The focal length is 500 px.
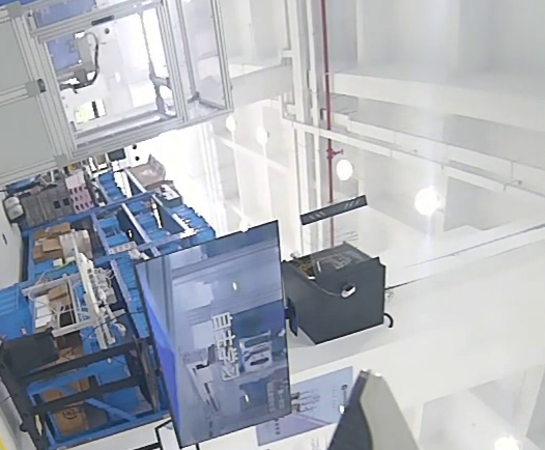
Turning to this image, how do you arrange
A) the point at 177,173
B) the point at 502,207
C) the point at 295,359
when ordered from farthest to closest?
the point at 177,173 → the point at 502,207 → the point at 295,359

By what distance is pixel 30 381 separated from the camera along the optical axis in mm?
2714

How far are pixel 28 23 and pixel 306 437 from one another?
12.790ft

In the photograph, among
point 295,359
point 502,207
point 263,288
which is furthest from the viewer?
point 502,207

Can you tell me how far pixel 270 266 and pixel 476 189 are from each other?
117.43 inches

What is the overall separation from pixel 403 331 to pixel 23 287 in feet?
10.215

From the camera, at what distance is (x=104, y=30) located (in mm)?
3799

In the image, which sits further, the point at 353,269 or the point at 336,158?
the point at 336,158

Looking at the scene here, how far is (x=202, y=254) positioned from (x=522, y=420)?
3867mm

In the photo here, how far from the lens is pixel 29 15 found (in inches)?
123.48

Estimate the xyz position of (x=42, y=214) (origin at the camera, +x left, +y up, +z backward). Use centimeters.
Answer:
(257.5, 21.7, -550.9)

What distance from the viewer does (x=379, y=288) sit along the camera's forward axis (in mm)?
4367

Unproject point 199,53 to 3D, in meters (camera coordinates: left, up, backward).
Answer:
(0.544, 1.241, -4.009)

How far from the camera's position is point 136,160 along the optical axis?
6288 mm

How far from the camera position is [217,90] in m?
4.094

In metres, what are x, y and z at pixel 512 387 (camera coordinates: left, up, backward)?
(-2.236, -1.523, -5.171)

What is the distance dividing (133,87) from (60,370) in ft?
8.537

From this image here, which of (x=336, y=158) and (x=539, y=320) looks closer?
(x=539, y=320)

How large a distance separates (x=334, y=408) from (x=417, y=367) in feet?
2.595

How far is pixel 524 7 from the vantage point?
5.014 meters

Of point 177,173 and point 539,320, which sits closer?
point 539,320

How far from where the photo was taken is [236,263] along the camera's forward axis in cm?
287.4

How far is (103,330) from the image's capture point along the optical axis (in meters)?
3.180
